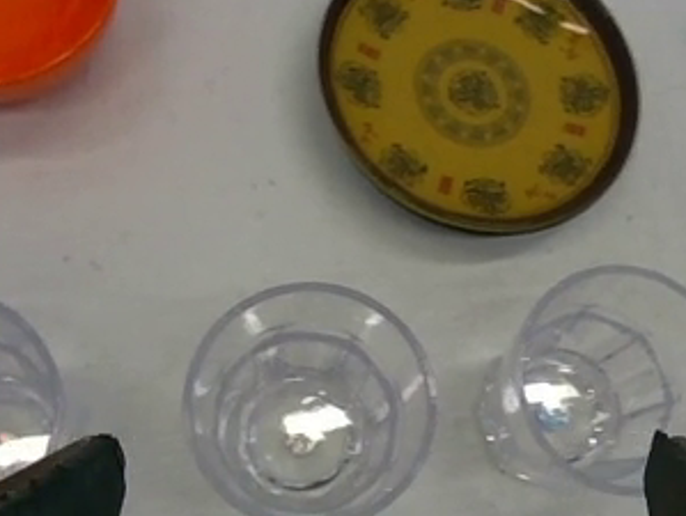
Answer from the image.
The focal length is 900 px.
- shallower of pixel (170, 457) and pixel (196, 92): pixel (170, 457)
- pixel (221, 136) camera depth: 41.7 centimetres
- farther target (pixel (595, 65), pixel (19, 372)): pixel (595, 65)
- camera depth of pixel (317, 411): 37.9 centimetres
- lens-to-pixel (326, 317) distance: 39.3 centimetres
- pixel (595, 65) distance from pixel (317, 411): 21.2 centimetres
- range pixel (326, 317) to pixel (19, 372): 12.8 centimetres
